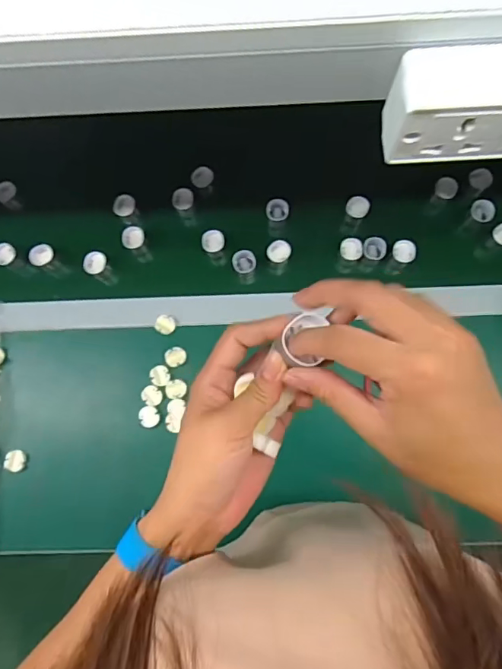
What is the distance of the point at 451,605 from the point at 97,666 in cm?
13.8

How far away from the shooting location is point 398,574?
0.710 feet

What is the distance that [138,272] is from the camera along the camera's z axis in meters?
0.753

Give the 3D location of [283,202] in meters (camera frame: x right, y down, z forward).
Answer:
(0.045, -0.185, 0.702)

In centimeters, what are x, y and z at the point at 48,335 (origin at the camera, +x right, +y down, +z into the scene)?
(-28.5, 0.2, 70.5)

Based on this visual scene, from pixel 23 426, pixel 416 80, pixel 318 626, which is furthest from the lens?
pixel 23 426

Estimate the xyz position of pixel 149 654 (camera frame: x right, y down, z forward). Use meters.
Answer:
(-0.039, 0.124, 0.194)

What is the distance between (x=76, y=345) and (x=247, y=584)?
1.779ft

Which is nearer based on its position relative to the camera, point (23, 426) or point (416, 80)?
point (416, 80)

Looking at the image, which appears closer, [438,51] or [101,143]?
[438,51]

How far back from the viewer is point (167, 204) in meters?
0.728

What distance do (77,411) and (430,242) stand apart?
575mm

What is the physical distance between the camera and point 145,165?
71.0 centimetres

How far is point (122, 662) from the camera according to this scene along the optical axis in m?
0.191

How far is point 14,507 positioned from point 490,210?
2.502 ft

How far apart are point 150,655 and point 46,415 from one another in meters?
0.555

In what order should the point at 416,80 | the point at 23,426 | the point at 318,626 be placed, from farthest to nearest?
the point at 23,426
the point at 416,80
the point at 318,626

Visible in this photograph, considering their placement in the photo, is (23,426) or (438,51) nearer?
(438,51)

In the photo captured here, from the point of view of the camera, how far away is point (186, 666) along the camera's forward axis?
0.614 feet

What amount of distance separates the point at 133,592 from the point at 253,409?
0.113m

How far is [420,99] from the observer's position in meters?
0.223

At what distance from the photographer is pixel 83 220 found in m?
0.727

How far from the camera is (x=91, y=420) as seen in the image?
0.695 metres
